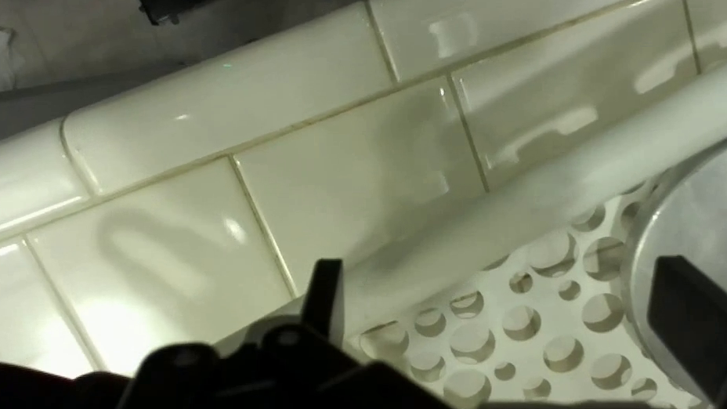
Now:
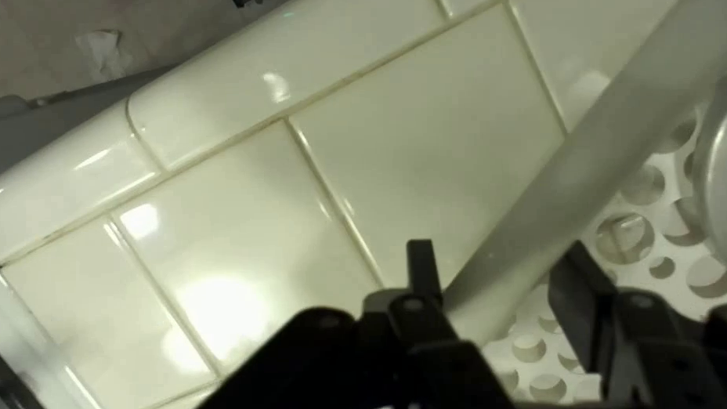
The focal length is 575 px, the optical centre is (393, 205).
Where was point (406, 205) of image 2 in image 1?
[340, 248]
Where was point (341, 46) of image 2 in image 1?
[293, 94]
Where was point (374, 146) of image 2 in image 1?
[315, 190]
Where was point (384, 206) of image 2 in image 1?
[318, 247]
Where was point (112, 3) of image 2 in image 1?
[8, 0]
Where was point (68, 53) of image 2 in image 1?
out of view
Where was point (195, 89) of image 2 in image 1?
[139, 118]
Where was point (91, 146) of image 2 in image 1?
[14, 163]
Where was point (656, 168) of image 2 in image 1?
[564, 233]
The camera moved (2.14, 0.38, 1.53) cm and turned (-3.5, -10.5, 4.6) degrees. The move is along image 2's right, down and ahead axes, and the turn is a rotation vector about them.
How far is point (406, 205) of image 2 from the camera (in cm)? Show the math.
In image 1: (340, 248)
Lens distortion: small
With the camera's turn undone = (340, 248) rotated by (3.5, 10.5, -4.6) degrees = (448, 213)
Disparity in x = 448 - 406 = 42 px
Pixels from centre = 448 - 393 = 55 px
Depth = (focal length * move right - pixels from centre * move ahead) / disparity = (575 * 2.14 - 55 * 1.53) / 42 = (1230.5 - 84.15) / 42 = 1146.35 / 42 = 27.3 cm
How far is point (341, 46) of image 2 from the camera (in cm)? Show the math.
In image 1: (293, 94)
Lens distortion: small
With the camera's turn undone = (293, 94) rotated by (3.5, 10.5, -4.6) degrees = (389, 63)
Disparity in x = 389 - 341 = 48 px
Pixels from centre = 389 - 393 = -4 px
Depth = (focal length * move right - pixels from centre * move ahead) / disparity = (575 * 2.14 - (-4) * 1.53) / 48 = (1230.5 - (-6.12)) / 48 = 1236.62 / 48 = 25.8 cm
